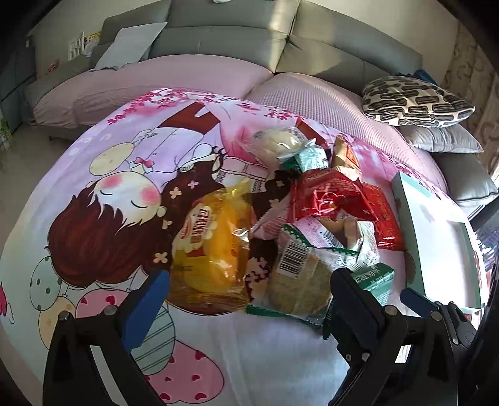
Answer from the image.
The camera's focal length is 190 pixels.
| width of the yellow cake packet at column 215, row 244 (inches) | 2.2 |
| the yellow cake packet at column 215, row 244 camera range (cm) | 12.4 |
